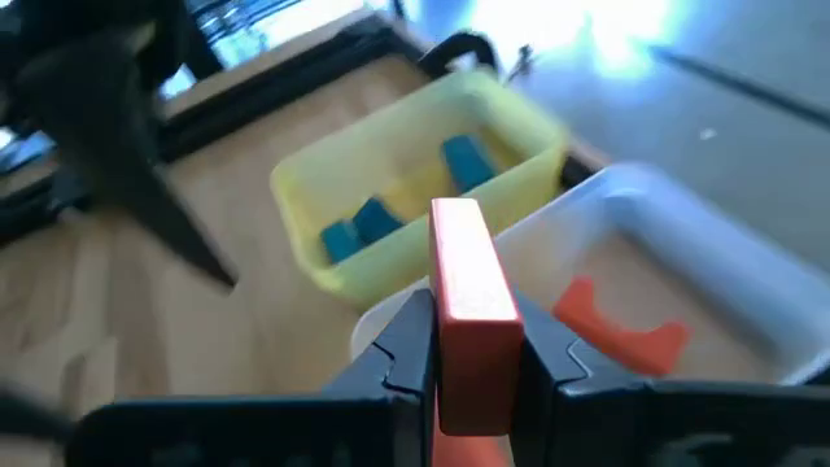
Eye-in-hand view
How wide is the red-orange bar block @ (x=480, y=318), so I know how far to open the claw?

approx. 1.4cm

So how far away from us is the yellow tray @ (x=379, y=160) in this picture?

approx. 35.9cm

